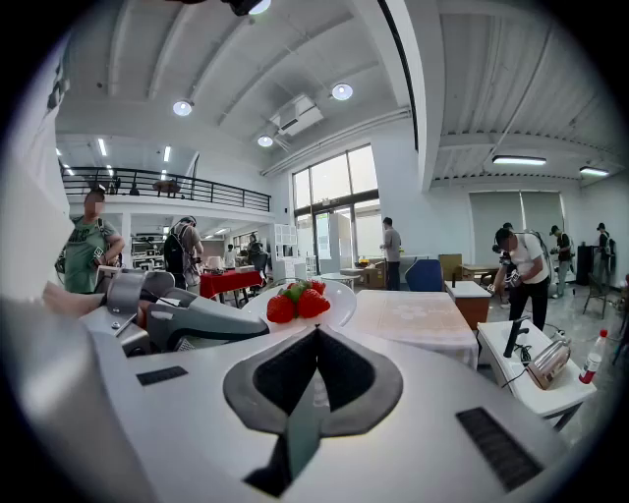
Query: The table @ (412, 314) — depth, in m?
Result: Close to 0.63 m.
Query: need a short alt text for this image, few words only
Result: Gripper facing strawberries in a busy workshop
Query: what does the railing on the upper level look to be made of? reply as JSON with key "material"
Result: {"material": "metal"}
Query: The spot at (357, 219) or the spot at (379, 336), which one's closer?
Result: The spot at (379, 336), it seems.
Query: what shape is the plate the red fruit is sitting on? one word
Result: Round
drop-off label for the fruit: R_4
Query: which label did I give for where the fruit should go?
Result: The drop-off label for the fruit is R_4.
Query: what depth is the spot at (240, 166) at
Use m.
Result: Looks like 5.21 m.
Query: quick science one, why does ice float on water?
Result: Ice floats because water expands as it freezes, making ice less dense than liquid water.
